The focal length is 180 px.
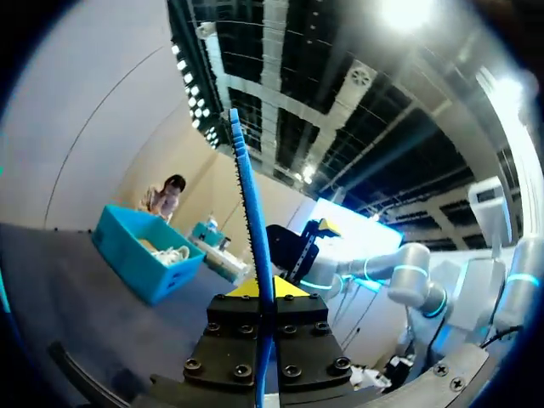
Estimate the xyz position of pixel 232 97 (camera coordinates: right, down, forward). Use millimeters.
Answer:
(-1298, -3804, 5237)

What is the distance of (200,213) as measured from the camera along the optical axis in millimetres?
2619

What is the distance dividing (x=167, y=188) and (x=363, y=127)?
169.67 inches

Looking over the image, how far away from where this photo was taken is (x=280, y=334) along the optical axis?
6.2 cm

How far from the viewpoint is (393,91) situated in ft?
7.897

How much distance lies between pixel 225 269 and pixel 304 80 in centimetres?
425.2

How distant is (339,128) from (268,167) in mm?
3707

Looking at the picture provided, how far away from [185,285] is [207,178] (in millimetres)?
2416

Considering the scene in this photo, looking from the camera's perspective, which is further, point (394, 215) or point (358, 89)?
point (394, 215)

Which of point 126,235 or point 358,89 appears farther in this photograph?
point 358,89

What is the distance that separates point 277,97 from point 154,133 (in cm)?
383.6

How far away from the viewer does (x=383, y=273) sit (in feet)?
1.509

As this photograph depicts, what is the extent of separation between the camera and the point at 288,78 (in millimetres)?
3612

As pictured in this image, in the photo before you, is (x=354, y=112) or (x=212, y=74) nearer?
(x=354, y=112)

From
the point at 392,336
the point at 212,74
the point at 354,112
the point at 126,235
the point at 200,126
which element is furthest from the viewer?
the point at 200,126

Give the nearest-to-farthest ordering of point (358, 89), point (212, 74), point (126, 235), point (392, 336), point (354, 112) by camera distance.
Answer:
point (126, 235)
point (392, 336)
point (358, 89)
point (354, 112)
point (212, 74)

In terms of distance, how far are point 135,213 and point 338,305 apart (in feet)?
7.751

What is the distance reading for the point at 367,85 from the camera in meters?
2.556

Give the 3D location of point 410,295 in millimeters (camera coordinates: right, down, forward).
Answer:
(400, 248, 348)

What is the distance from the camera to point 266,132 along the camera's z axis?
19.375 ft

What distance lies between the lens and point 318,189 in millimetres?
6756

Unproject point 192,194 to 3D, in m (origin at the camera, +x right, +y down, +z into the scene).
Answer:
(-1.264, -0.226, 2.728)

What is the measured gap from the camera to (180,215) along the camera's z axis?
2635mm
